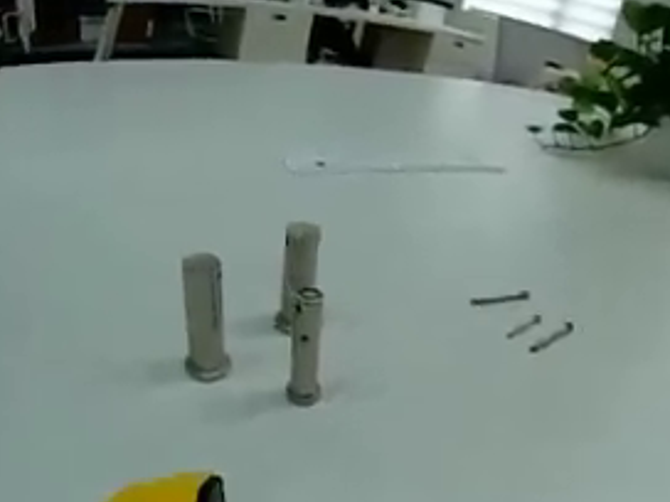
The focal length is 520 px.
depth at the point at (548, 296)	15.0in
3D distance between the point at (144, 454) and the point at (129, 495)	5.5in
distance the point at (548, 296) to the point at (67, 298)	13.8in
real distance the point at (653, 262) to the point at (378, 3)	142.8in
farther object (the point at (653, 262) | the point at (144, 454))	the point at (653, 262)
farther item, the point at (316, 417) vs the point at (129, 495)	the point at (316, 417)
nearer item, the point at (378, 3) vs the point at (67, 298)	the point at (67, 298)
